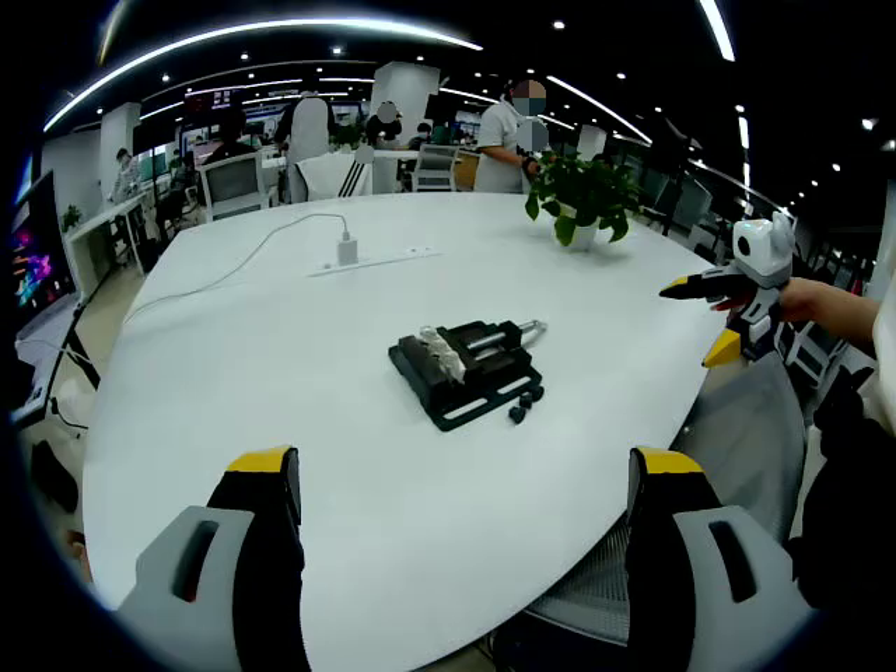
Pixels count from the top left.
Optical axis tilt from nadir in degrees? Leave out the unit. 52
